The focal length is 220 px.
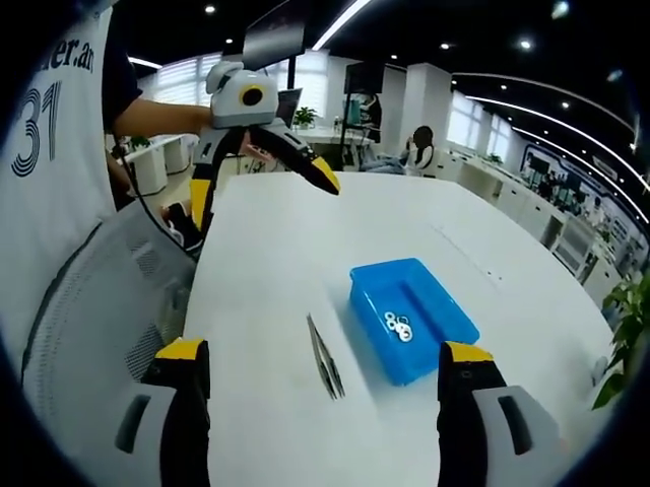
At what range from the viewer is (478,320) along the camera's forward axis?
28.7cm

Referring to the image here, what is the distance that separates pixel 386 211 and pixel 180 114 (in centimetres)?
54.1

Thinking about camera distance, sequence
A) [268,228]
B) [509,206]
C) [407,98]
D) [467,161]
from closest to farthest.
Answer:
[268,228]
[509,206]
[467,161]
[407,98]

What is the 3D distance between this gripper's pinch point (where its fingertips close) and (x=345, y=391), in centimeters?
12.2

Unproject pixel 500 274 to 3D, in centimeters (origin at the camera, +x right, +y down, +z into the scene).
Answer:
(41.8, 6.3, 39.4)

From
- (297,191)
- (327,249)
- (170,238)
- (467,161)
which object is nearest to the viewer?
(170,238)

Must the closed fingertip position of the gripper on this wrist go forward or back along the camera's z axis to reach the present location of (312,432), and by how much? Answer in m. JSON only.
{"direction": "forward", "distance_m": 0.030}

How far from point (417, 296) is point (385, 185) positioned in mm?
593

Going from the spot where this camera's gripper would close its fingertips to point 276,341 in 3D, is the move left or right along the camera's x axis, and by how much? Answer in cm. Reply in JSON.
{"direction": "left", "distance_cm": 6.7}

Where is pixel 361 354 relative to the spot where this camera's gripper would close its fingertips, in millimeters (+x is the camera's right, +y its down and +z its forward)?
(37, 69, 115)

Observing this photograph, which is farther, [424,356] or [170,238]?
[170,238]

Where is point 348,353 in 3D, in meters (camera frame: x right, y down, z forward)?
(0.026, 0.129, 0.240)

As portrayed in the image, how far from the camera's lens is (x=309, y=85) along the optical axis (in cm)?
341.9

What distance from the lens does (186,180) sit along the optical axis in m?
2.901

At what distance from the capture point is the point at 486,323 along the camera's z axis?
0.280 m

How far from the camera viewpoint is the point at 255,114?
0.648 ft

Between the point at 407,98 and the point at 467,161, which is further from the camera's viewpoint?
the point at 407,98

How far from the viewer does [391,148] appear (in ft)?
14.442

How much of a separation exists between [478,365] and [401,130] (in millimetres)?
4975

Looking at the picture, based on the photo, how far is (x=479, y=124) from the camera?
402.1cm

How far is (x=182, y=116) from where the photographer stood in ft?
0.675

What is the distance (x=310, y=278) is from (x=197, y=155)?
0.245 metres

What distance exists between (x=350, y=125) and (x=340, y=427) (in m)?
2.163

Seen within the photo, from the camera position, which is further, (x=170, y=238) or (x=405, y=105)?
(x=405, y=105)

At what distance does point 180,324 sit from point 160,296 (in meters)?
0.052

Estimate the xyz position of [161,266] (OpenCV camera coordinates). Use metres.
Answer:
(-0.252, 0.027, 0.256)

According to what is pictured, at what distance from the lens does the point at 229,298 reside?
0.289 meters
